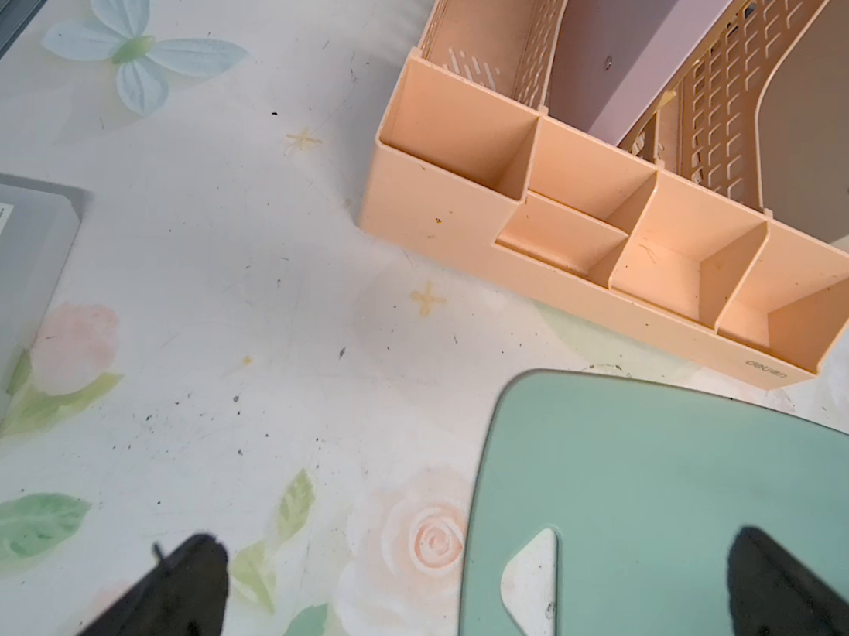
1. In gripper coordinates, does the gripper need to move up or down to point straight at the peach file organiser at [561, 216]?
down
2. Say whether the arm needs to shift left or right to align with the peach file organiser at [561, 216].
right
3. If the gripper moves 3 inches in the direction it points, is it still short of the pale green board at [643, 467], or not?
Yes.
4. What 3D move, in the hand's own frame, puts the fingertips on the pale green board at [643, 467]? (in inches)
right: 4.3, then down: 7.3, then forward: 7.0
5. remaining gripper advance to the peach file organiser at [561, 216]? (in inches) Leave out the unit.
9.2
